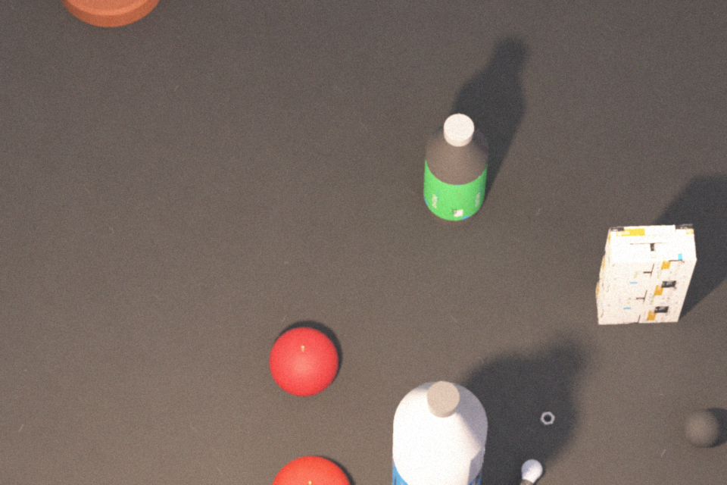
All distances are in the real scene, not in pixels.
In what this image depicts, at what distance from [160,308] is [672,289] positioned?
21.16 inches

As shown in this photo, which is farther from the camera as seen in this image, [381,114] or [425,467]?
[381,114]

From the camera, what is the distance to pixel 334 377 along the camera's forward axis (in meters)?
2.599

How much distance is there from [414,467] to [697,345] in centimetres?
42.5

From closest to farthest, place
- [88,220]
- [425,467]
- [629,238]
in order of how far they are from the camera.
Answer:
1. [425,467]
2. [629,238]
3. [88,220]

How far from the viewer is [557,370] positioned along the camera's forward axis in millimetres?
2636

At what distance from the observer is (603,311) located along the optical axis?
8.604 ft

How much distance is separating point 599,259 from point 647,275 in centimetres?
15.5

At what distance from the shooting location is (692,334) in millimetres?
2652

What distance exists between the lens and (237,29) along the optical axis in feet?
9.170

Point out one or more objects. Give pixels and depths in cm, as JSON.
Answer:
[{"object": "box", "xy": [645, 273], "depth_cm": 253.1}]

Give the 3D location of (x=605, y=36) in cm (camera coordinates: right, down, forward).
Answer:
(26.8, -22.8, 279.1)

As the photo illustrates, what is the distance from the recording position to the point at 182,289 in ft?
8.768

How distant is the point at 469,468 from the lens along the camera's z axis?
93.63 inches

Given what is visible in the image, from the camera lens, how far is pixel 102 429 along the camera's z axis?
2611 mm

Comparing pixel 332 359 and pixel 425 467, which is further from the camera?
pixel 332 359

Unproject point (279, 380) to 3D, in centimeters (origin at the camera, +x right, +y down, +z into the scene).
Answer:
(-8.7, 14.1, 258.7)

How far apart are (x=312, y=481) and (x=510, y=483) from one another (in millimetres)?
216
